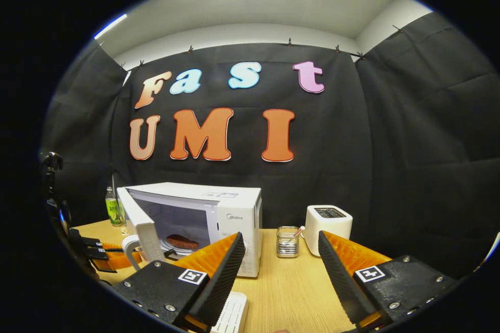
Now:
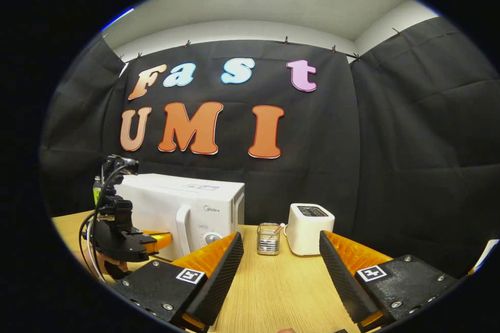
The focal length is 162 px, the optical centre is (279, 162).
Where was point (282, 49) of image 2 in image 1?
[287, 51]
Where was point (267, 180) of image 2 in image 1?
[282, 184]
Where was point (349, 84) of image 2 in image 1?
[356, 83]
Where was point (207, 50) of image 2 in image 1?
[212, 55]
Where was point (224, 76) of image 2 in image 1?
[232, 81]
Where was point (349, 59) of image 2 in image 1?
[353, 58]
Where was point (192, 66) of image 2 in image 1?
[197, 72]
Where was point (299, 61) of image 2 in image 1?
[305, 63]
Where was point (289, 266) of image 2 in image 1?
[310, 268]
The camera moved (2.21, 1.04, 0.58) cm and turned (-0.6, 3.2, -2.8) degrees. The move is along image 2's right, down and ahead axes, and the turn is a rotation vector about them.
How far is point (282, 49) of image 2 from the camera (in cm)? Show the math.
In image 1: (287, 51)
Lens distortion: too large to triangulate
Depth ~ 80.2 cm
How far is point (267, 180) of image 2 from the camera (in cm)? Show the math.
In image 1: (282, 184)
Lens distortion: small
Corrected for the turn = (282, 184) rotated by (0.6, -3.2, 2.8) degrees = (272, 182)
Shift in x = 272 - 267 = 5 px, too small to triangulate
Depth ~ 75.4 cm
